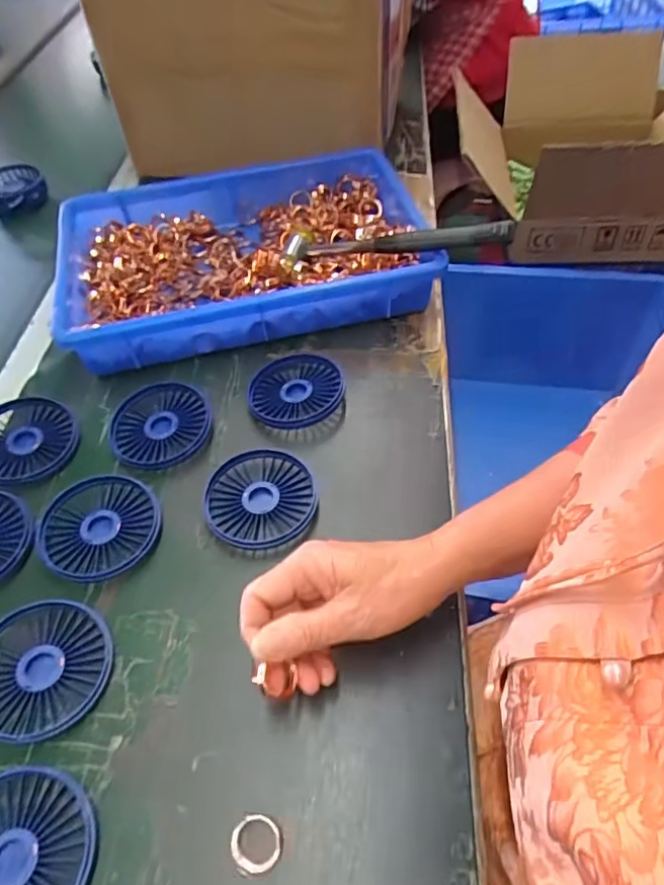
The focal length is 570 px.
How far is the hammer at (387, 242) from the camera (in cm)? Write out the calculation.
Opposite edges: (284, 251), (515, 228)
Real size across the view ≈ 22.9 cm
Size in pixels = √((515 - 284)² + (251 - 228)²) = 232 px
Depth = focal length × real size / size in pixels = 570 × 22.9 / 232 = 56.3 cm
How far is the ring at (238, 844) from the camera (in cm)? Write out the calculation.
Opposite edges: (256, 813), (256, 875)
Real size across the view ≈ 3.4 cm
Size in pixels = 875 - 813 = 62 px
Depth = focal length × real size / size in pixels = 570 × 3.4 / 62 = 31.3 cm
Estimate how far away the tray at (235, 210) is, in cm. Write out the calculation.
Opposite edges: (51, 334), (446, 254)
Real size across the view ≈ 43.0 cm
Size in pixels = √((446 - 51)² + (334 - 254)²) = 403 px
Depth = focal length × real size / size in pixels = 570 × 43.0 / 403 = 60.8 cm
